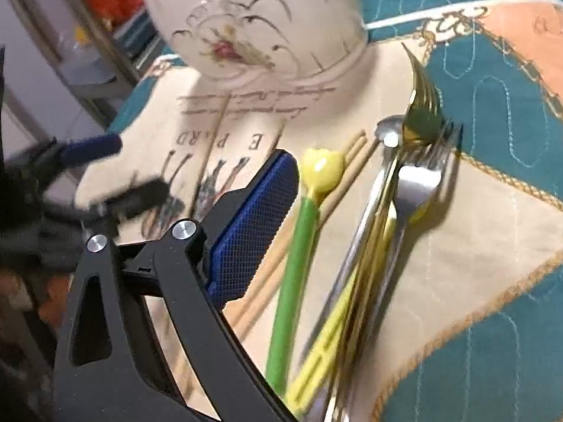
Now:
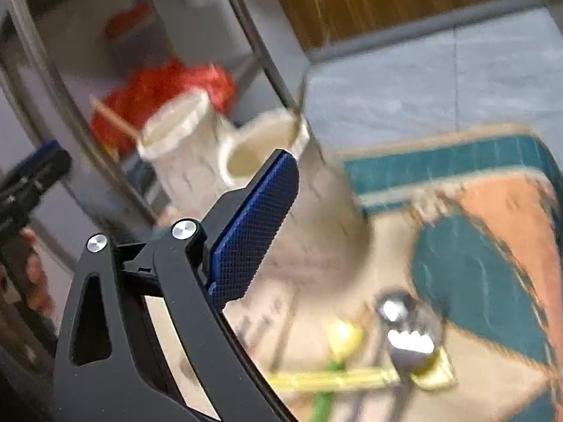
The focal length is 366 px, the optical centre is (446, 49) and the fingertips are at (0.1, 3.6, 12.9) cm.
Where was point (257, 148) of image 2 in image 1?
out of view
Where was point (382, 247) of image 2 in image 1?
[387, 70]
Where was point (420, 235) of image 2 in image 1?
[432, 54]
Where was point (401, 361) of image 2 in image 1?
[402, 196]
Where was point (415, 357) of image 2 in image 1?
[420, 192]
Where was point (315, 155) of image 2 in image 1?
out of view
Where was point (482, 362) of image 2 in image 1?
[504, 203]
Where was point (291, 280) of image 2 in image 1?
[277, 110]
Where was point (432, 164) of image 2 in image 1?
out of view
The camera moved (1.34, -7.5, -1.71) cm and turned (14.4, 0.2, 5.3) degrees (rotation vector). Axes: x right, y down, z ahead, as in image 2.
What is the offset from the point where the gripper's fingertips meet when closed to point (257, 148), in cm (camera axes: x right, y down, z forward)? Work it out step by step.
Same point in image 1: out of view, so can't triangulate
Depth ≈ 25.6 cm
Right of the camera ≈ -15.0 cm
Down from the camera ≈ 7.9 cm
From the fingertips = (right, down, depth) − fingertips = (-15.0, 7.9, 25.6) − (0.1, 3.6, 12.9) = (-15.1, 4.3, 12.7) cm
Would closing now pinch that exact spot? no
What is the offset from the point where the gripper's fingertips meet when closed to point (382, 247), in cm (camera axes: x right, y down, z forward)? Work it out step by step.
Same point in image 1: (387, 70)
Lens distortion: too large to triangulate
Depth ≈ 24.7 cm
Right of the camera ≈ -4.9 cm
Down from the camera ≈ 15.1 cm
From the fingertips = (right, down, depth) − fingertips = (-4.9, 15.1, 24.7) − (0.1, 3.6, 12.9) = (-5.0, 11.5, 11.8) cm
Would closing now pinch that exact spot? no
